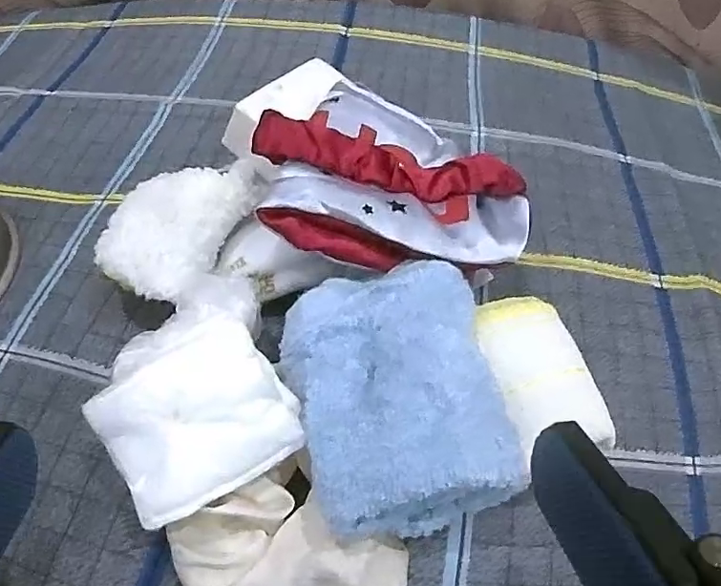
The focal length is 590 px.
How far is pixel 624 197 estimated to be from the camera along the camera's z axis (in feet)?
1.124

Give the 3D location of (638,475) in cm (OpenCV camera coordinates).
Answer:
(11.9, 7.8, 22.2)

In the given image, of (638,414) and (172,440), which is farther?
(638,414)

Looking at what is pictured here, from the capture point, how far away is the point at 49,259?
0.277m

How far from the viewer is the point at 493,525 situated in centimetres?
20.7

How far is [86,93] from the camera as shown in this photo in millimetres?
385

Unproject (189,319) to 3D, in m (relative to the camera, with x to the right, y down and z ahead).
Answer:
(-0.062, 0.010, 0.208)

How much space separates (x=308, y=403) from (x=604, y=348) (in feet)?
0.508

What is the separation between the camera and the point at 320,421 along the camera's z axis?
18.3cm

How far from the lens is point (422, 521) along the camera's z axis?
17.3 centimetres

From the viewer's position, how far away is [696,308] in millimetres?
286

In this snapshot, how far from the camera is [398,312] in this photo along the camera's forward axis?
204mm

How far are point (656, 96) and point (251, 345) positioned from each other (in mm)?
417

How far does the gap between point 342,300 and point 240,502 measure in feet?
0.278

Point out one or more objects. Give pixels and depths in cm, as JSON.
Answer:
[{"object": "fluffy white cloth", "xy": [170, 230], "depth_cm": 23.1}, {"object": "cream sock", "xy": [280, 569], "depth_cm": 17.1}, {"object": "blue fluffy cloth", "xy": [399, 397], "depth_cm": 17.5}, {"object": "yellow-edged white cloth", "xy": [542, 378], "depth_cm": 20.5}, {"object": "folded white cloth", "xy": [194, 426], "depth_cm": 17.3}]

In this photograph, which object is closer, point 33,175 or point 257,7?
point 33,175

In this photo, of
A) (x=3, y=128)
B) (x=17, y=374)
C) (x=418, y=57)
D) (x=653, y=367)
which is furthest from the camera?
(x=418, y=57)

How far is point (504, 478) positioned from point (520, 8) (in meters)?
0.428
